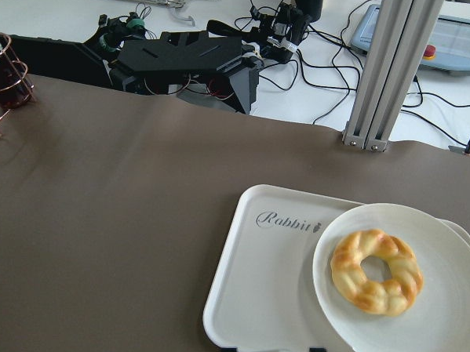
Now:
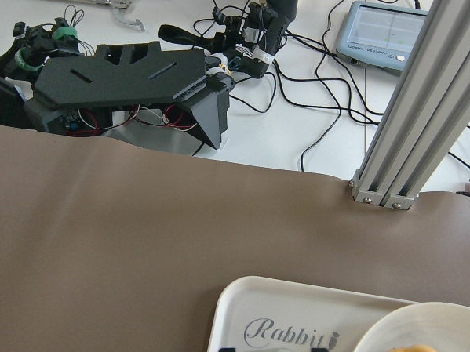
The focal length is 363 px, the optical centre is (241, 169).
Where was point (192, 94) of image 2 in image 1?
[231, 68]
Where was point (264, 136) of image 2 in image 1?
[285, 108]
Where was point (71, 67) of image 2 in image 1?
[142, 47]
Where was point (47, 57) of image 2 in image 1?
[122, 41]
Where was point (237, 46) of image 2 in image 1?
[268, 38]
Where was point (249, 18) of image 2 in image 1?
[279, 15]
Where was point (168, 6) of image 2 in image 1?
[215, 7]
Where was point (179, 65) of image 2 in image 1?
[222, 47]
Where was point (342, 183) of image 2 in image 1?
[337, 132]
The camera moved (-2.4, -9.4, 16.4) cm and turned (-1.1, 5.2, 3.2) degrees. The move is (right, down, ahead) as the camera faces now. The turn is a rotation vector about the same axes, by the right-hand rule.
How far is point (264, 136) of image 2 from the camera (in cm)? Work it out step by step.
Same point in image 1: (285, 108)
Lens distortion: small
Corrected for the turn = (285, 108) rotated by (1.1, -5.2, -3.2) degrees = (248, 100)
Disparity in y = 100 − 136 = -36 px
Pixels from centre = 100 − 169 = -69 px
Depth = (focal length × move down − pixels from centre × move ahead) ÷ disparity = (363 × (-9.4) − (-69) × 16.4) ÷ (-36) = (-3412.2 − (-1131.6)) ÷ (-36) = -2280.6 ÷ (-36) = 63.3 cm
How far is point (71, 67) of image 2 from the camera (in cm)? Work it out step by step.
Same point in image 1: (142, 47)
Lens distortion: small
Corrected for the turn = (142, 47) rotated by (1.1, -5.2, -3.2) degrees = (98, 42)
Disparity in x = 98 − 71 = 27 px
Pixels from centre = 98 − 241 = -143 px
Depth = (focal length × move right − pixels from centre × move ahead) ÷ disparity = (363 × (-2.4) − (-143) × 16.4) ÷ 27 = (-871.2 − (-2345.2)) ÷ 27 = 1474 ÷ 27 = 54.6 cm
